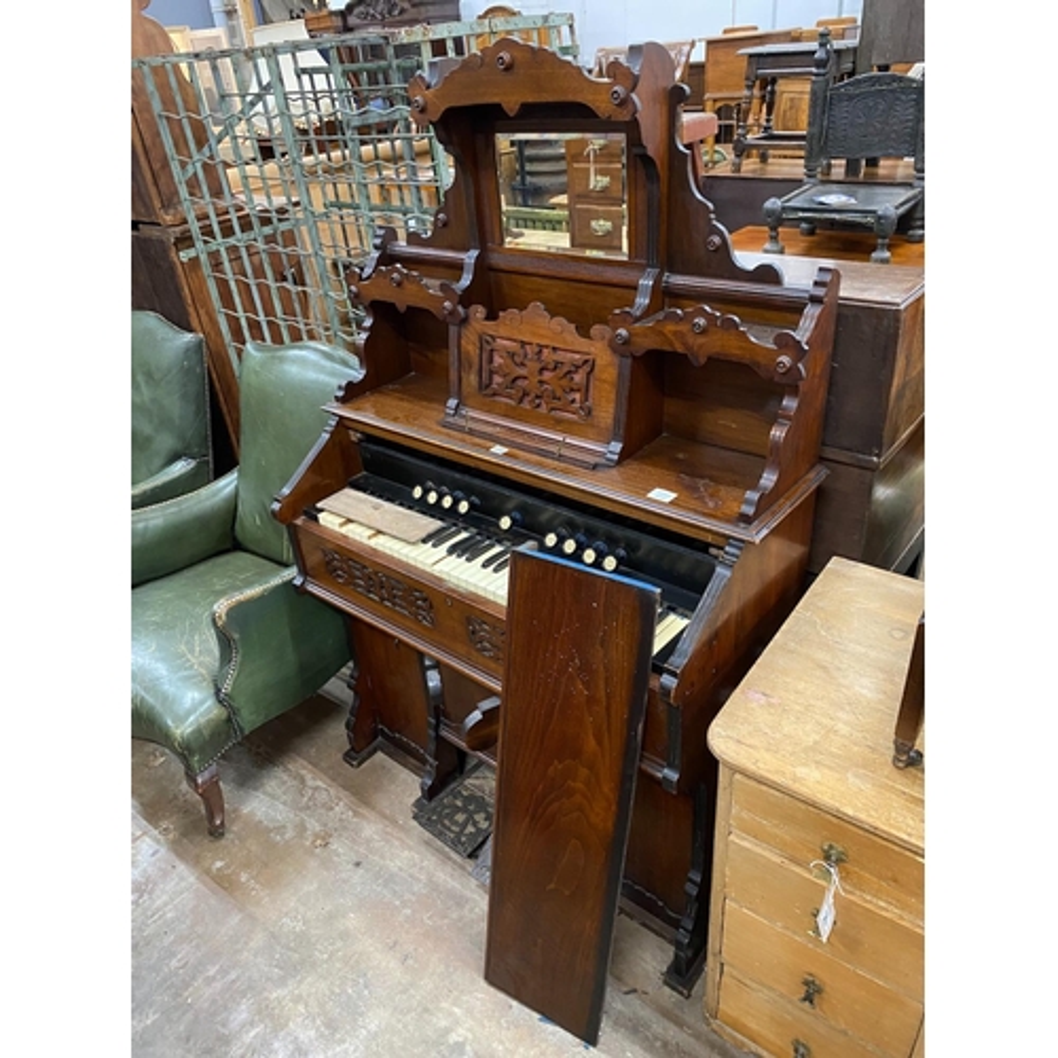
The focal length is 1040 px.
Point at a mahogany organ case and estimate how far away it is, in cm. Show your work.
Location: (570, 436)
Edges: (553, 56), (604, 970)
Span in pixels = √((604 - 553)² + (970 - 56)²) = 915 px
True span ≈ 161.2 cm
Depth = focal length × true span / span in pixels = 1040 × 161.2 / 915 = 183.2 cm
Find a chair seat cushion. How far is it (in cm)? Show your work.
Location: (185, 657)
Edges: (170, 748), (204, 561)
Span in pixels = √((204 - 170)² + (748 - 561)²) = 190 px
True span ≈ 41.2 cm
Depth = focal length × true span / span in pixels = 1040 × 41.2 / 190 = 225.5 cm
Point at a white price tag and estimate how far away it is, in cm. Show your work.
Location: (828, 902)
Edges: (824, 942), (830, 864)
Span in pixels = √((830 - 824)² + (942 - 864)²) = 78 px
True span ≈ 11.7 cm
Depth = focal length × true span / span in pixels = 1040 × 11.7 / 78 = 156.0 cm
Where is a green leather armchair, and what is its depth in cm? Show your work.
Location: (233, 580)
Edges: (212, 834), (288, 348)
Span in pixels = √((288 - 212)² + (834 - 348)²) = 492 px
True span ≈ 113.3 cm
Depth = focal length × true span / span in pixels = 1040 × 113.3 / 492 = 239.5 cm
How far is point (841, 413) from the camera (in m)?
1.740
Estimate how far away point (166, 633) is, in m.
2.336
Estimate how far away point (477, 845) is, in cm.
225.3
